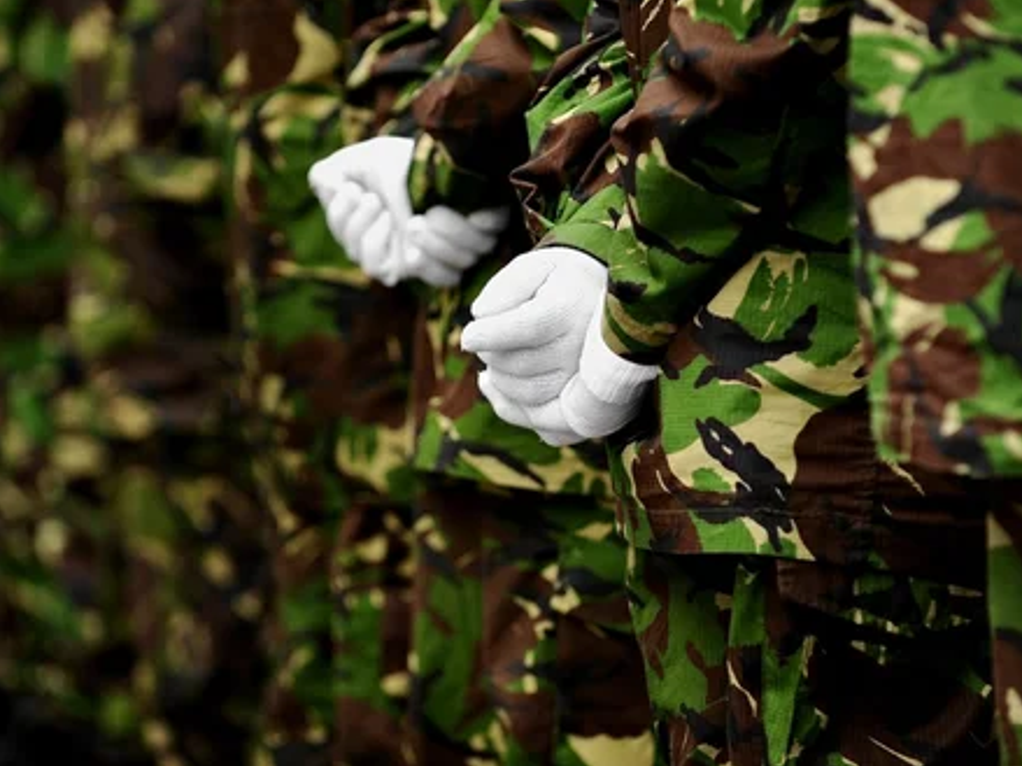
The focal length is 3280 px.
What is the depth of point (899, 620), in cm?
158.0
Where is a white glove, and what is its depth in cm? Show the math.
Position in the image: (552, 350)
Edges: (513, 261), (594, 436)
Size in pixels = sqrt((594 - 513)^2 + (436 - 261)^2) = 193 px
Physical size: about 10.0 cm
Depth = focal length * physical size / size in pixels = 3280 * 10.0 / 193 = 169.9 cm
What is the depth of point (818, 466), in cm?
158.2
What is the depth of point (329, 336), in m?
2.354
